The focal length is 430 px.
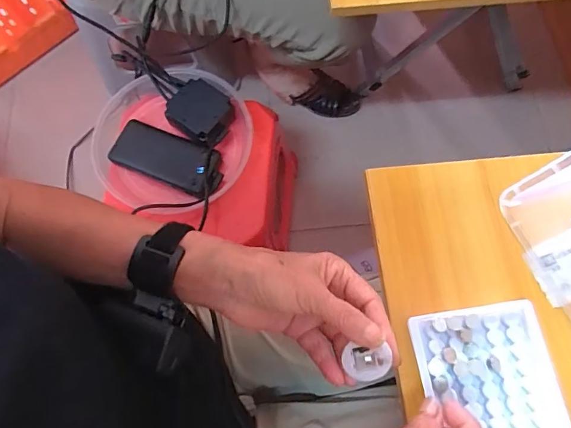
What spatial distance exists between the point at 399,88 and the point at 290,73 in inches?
9.79

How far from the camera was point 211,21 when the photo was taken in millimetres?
625

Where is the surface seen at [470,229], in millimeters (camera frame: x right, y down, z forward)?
(162, 12, 376)

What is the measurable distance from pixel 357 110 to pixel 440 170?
61.5 centimetres

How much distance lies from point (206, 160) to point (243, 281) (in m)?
0.365

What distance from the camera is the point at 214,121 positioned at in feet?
2.004

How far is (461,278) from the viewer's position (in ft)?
1.203

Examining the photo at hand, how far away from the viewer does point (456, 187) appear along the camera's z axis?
381 mm

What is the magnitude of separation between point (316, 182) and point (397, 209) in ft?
1.802

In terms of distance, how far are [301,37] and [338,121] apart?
39.4 centimetres

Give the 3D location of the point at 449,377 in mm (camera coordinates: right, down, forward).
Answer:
(123, 120, 335)

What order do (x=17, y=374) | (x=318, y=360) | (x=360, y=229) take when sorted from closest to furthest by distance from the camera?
(x=17, y=374) → (x=318, y=360) → (x=360, y=229)

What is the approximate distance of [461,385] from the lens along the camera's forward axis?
33.4cm

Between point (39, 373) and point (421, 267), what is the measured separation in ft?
0.925

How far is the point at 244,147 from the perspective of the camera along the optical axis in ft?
2.115

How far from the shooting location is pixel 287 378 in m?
0.486

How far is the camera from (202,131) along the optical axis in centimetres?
60.6

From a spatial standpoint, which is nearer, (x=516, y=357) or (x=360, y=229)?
(x=516, y=357)

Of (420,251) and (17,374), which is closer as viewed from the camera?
(17,374)

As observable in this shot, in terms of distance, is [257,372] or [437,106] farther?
[437,106]

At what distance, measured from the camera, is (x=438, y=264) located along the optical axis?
37.2 cm

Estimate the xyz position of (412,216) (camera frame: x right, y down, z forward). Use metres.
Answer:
(0.112, 0.000, 0.380)

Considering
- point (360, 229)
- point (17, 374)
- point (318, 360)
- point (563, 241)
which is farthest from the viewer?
point (360, 229)
